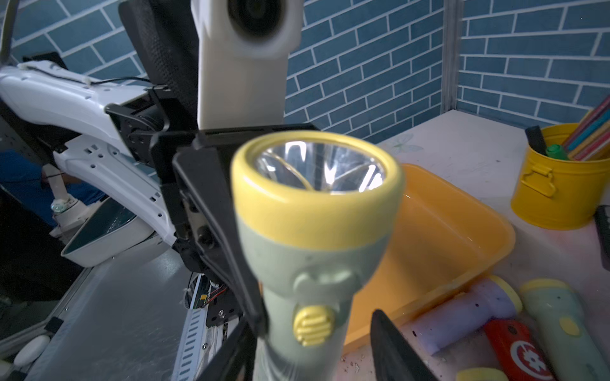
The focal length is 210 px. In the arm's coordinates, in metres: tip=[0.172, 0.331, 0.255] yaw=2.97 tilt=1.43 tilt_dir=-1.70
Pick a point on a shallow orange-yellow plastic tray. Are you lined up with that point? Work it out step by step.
Shallow orange-yellow plastic tray: pixel (452, 237)
Going straight down, the gripper lands at: (309, 319)
Offset right in the picture ≈ 0.184 m
Offset up in the picture ≈ 0.220 m
Picture right, in the arm's axes = (cos(yaw), sin(yaw)) = (cos(2.97), sin(2.97)) = (-0.985, 0.171)
Picture up, in the arm's axes = (-sin(yaw), cos(yaw)) = (-0.171, -0.985)
Move = offset right * picture right + offset up * picture up = 0.184 * (-0.985, 0.171) + 0.220 * (-0.171, -0.985) = (-0.219, -0.185) m
New position = tip + move = (0.172, 0.331) + (-0.219, -0.185) = (-0.047, 0.146) m
Length of the move = sqrt((-0.219)^2 + (-0.185)^2) = 0.287 m
Lined up (within 0.02 m)? 0.287 >= 0.02, so no
